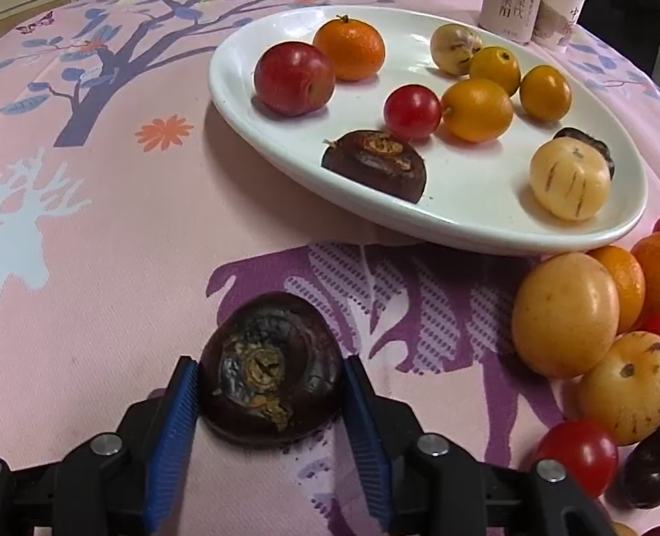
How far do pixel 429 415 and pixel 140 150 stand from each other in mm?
185

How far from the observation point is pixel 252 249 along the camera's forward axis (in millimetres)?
159

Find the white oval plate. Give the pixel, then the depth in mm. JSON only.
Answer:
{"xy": [246, 124], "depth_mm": 148}

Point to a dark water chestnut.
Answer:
[272,365]

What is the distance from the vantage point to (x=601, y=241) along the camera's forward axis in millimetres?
132

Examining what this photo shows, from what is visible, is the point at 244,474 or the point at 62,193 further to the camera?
the point at 62,193

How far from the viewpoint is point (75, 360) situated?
0.120 m

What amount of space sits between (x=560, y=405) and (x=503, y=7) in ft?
1.361

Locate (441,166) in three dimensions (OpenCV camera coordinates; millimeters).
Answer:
(56, -49, 191)

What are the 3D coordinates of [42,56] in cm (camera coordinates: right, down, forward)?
(-27.0, -21.0, 28.2)

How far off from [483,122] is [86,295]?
20.0 centimetres

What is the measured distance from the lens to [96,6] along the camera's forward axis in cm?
37.3

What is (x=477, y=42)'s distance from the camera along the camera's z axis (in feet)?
0.795

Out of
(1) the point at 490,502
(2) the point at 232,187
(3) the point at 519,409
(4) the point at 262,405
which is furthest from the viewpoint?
(2) the point at 232,187

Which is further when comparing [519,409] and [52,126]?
[52,126]

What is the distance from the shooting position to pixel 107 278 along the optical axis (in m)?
0.143

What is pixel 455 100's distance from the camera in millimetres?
190

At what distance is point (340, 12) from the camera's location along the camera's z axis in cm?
27.0

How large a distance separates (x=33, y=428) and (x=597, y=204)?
0.241 m
